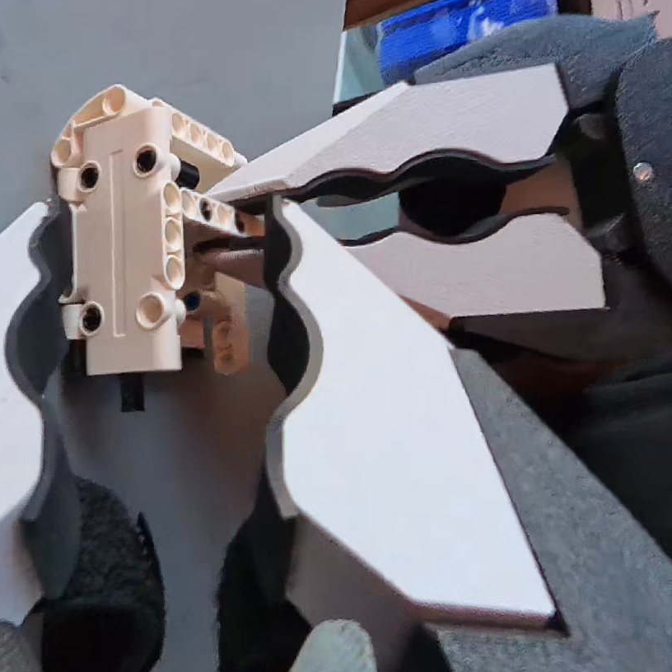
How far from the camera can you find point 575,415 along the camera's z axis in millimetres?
327

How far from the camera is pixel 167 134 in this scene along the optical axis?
13.4 centimetres

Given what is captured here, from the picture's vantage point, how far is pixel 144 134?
0.434 feet

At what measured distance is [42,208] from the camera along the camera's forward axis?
0.12 meters

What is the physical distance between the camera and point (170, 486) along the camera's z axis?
0.579ft

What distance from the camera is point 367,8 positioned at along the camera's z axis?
790 millimetres

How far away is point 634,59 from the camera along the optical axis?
0.624 feet

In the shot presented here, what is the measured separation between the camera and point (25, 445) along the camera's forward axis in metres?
0.07
